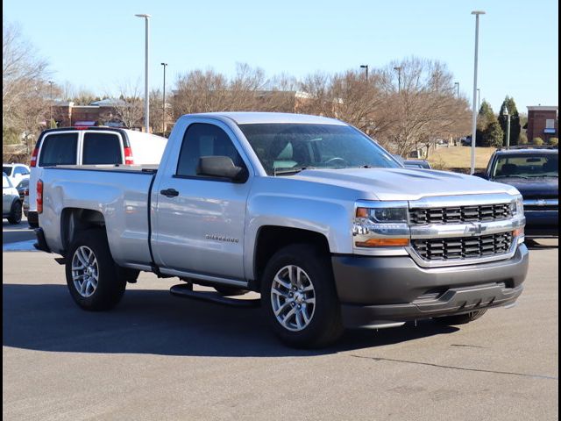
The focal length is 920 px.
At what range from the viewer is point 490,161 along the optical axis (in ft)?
60.0

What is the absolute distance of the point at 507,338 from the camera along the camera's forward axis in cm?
818

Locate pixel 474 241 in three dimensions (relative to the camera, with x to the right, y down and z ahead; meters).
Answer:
(1.63, 0.26, 7.73)

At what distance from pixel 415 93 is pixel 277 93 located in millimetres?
9568

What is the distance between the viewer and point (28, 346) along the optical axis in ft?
26.5

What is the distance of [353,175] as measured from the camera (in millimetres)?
8000

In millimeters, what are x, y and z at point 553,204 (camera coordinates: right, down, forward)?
(4912, -102, 16562)

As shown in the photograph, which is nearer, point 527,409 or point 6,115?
point 527,409

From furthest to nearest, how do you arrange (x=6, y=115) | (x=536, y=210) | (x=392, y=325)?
(x=6, y=115), (x=536, y=210), (x=392, y=325)

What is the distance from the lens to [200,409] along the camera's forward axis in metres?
6.00

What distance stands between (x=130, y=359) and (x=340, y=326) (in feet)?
5.76

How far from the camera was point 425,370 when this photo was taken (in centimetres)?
699

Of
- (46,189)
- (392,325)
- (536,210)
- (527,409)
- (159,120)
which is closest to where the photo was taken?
(527,409)

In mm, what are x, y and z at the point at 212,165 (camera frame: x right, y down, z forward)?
(-610, -406, 8273)

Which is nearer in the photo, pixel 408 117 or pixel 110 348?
pixel 110 348

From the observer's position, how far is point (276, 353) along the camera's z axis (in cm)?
772

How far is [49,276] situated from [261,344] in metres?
5.62

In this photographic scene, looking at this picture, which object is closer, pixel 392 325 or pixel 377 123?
pixel 392 325

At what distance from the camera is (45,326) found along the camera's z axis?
9055 millimetres

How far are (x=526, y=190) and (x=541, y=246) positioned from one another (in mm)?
1286

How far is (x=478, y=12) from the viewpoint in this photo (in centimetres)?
3925

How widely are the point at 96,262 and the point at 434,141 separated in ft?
200

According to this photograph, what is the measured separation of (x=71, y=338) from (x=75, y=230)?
88.1 inches
